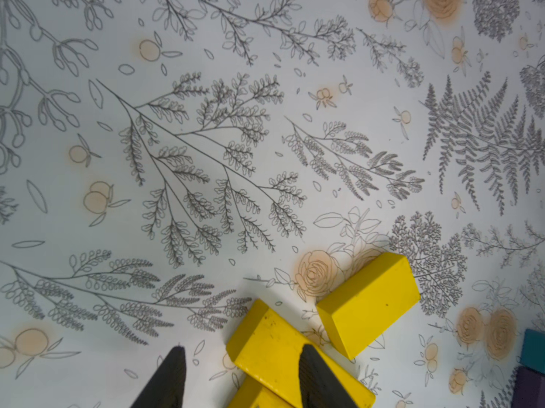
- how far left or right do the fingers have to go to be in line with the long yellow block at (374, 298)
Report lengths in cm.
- 7.8 centimetres to the right
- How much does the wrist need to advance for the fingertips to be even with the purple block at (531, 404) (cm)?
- approximately 5.2 centimetres
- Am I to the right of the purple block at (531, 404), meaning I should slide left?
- no
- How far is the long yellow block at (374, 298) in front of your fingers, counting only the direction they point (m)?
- approximately 0.045 metres
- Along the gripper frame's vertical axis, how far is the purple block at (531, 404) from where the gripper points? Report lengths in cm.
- 12.9 centimetres down
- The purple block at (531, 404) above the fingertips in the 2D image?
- no
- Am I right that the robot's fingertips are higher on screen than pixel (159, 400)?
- yes
